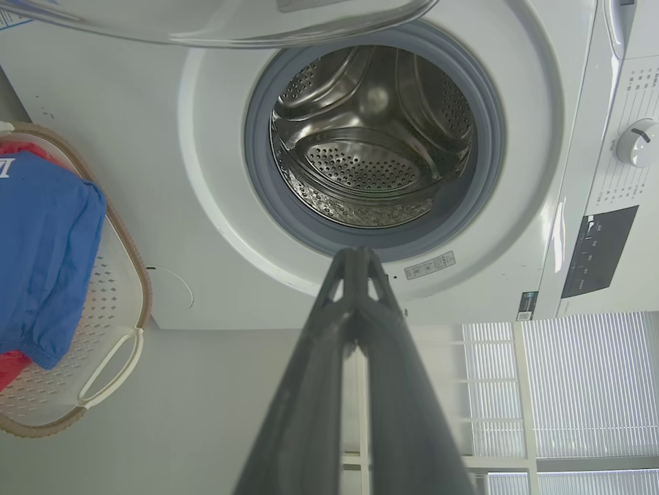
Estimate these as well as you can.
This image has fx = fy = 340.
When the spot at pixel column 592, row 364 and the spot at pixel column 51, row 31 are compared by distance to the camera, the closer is the spot at pixel column 51, row 31.
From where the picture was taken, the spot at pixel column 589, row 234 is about 0.459 meters away.
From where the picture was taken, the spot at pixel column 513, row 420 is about 1.731 meters away.
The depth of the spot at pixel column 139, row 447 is 0.678 meters.
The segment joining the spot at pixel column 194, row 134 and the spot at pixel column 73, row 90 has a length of 0.156 meters.
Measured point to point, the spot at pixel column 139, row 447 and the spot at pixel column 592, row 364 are 2.069 meters apart.
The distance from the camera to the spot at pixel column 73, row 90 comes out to 0.442 meters.
